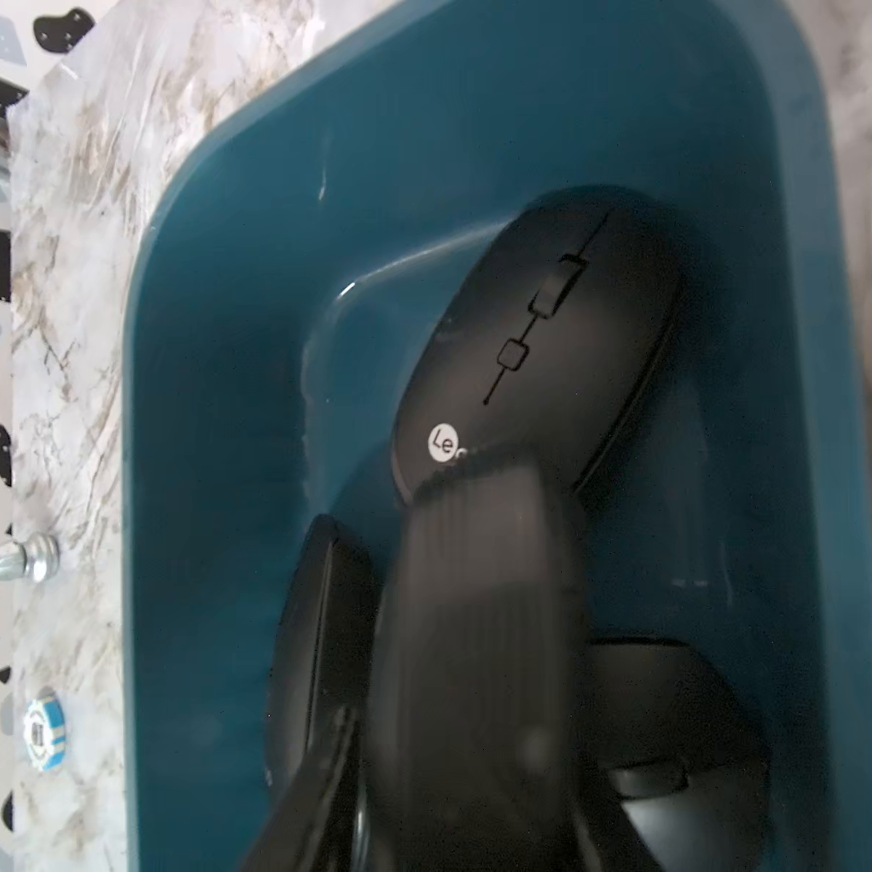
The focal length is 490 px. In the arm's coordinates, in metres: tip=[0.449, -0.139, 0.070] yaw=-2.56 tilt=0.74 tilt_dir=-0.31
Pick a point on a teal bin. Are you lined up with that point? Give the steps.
Teal bin: pixel (331, 213)
Spot straight below the gripper: (526, 655)
Gap right in the picture ≈ -0.044 m
Gap up in the picture ≈ 0.117 m
Picture right, in the arm's axes = (cos(yaw), sin(yaw)) = (cos(-2.56), sin(-2.56)) = (-0.836, -0.549)
Picture up, in the arm's axes = (-sin(yaw), cos(yaw)) = (0.549, -0.836)
Move = gap right · picture right + gap up · picture up = -0.044 · (-0.836, -0.549) + 0.117 · (0.549, -0.836) = (0.101, -0.074) m
Goal = tip + move = (0.449, -0.139) + (0.101, -0.074) = (0.550, -0.213) m
Distance to move = √(0.101² + (-0.074)²) = 0.125 m
Lined up (within 0.02 m)? 0.125 ≥ 0.02, so no
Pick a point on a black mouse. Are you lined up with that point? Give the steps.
Black mouse: pixel (540, 355)
Spot straight below the gripper: (526, 655)
Gap right in the picture ≈ 0.014 m
Gap up in the picture ≈ 0.074 m
Picture right, in the arm's axes = (cos(yaw), sin(yaw)) = (cos(-2.56), sin(-2.56)) = (-0.836, -0.549)
Picture up, in the arm's axes = (-sin(yaw), cos(yaw)) = (0.549, -0.836)
Move = gap right · picture right + gap up · picture up = 0.014 · (-0.836, -0.549) + 0.074 · (0.549, -0.836) = (0.029, -0.070) m
Goal = tip + move = (0.449, -0.139) + (0.029, -0.070) = (0.478, -0.209) m
Distance to move = √(0.029² + (-0.070)²) = 0.076 m
Lined up (within 0.02 m)? 0.076 ≥ 0.02, so no
